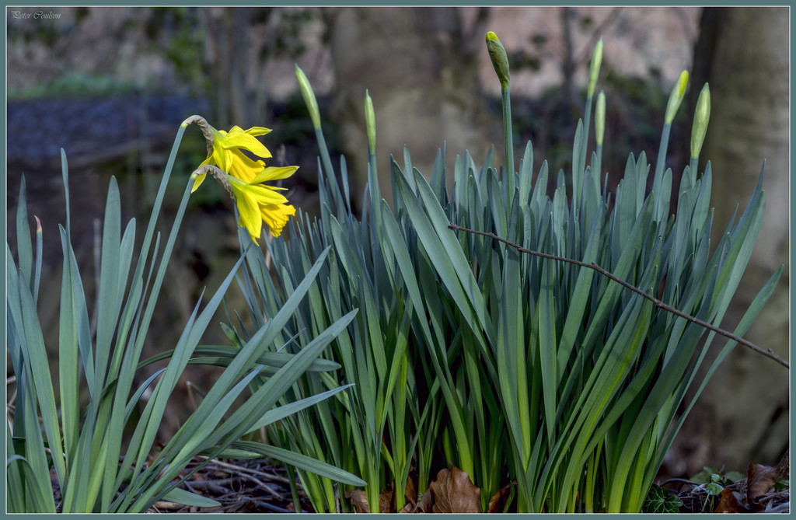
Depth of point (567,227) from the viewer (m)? 0.851 m
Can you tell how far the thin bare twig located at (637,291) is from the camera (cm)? 73.0 cm
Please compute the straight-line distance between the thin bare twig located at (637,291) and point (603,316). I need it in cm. 6.7 cm
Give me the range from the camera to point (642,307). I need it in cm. 75.2 cm
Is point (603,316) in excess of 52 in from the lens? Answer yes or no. no
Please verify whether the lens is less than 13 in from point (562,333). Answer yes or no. no
